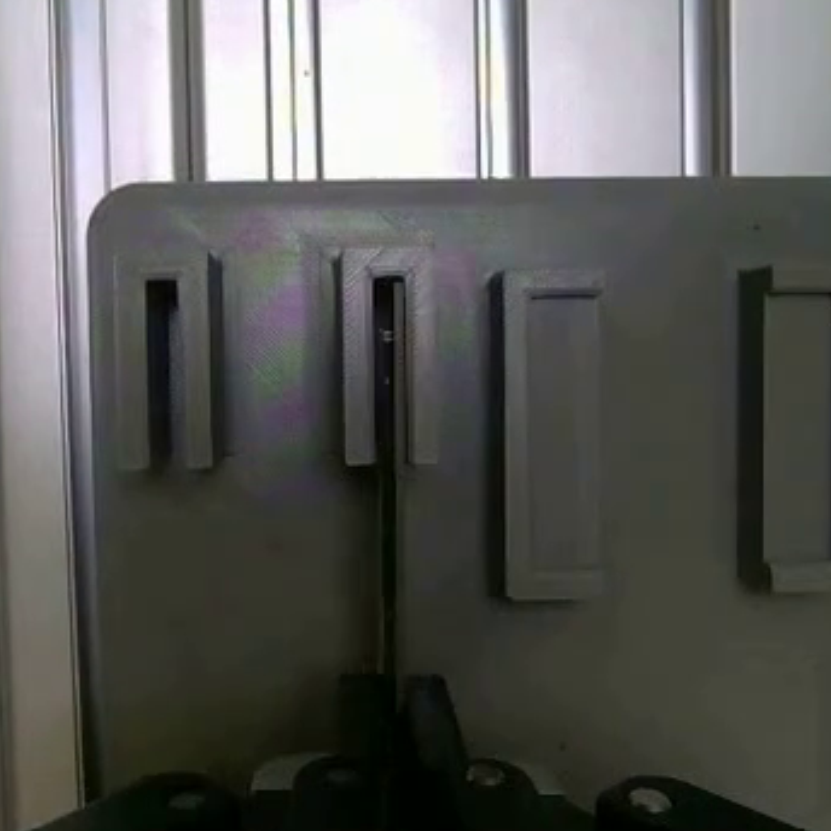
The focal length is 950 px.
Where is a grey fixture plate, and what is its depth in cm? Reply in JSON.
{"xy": [607, 643], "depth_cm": 17.7}
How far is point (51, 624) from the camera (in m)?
0.182
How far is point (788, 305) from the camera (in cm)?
16.8
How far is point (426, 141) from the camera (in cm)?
17.9
